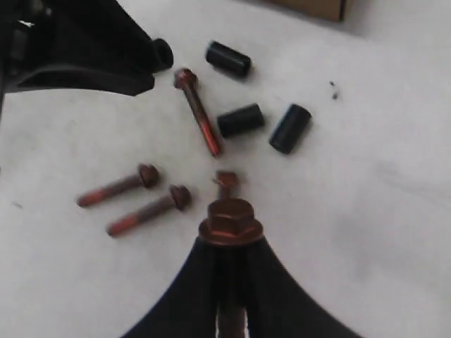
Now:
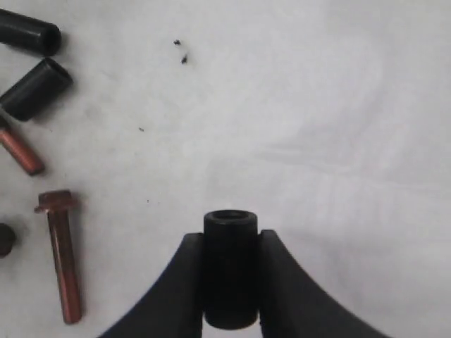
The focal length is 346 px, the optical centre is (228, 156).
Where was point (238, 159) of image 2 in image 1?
[362, 172]
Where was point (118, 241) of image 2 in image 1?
[258, 213]
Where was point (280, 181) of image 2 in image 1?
[394, 195]
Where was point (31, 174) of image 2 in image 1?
[213, 155]
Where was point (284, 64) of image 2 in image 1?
[411, 110]
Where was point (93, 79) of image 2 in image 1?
[266, 99]
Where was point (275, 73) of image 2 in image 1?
[403, 116]
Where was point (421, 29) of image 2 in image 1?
out of view
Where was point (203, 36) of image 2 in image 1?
[352, 83]
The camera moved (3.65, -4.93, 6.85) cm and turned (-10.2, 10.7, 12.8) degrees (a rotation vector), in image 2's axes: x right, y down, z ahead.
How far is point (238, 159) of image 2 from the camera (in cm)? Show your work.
Match in image 1: (362, 172)
Lens distortion: small
With the camera's turn undone = (362, 172) rotated by (10.2, -10.7, -12.8) degrees = (287, 89)
Parallax in y = 89 - 159 = -70 px
Pixels from centre = 89 - 156 = -67 px
Depth = (focal length * move down - pixels from centre * move ahead) / parallax = (346 * (-4.93) - (-67) * 6.85) / (-70) = (-1705.78 - (-458.95)) / (-70) = -1246.83 / (-70) = 17.8 cm
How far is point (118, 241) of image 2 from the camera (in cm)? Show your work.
Match in image 1: (258, 213)
Lens distortion: small
With the camera's turn undone = (258, 213) rotated by (10.2, -10.7, -12.8) degrees = (199, 150)
Parallax in y = 150 - 241 = -91 px
Pixels from centre = 150 - 156 = -6 px
Depth = (focal length * move down - pixels from centre * move ahead) / parallax = (346 * (-4.93) - (-6) * 6.85) / (-91) = (-1705.78 - (-41.1)) / (-91) = -1664.68 / (-91) = 18.3 cm
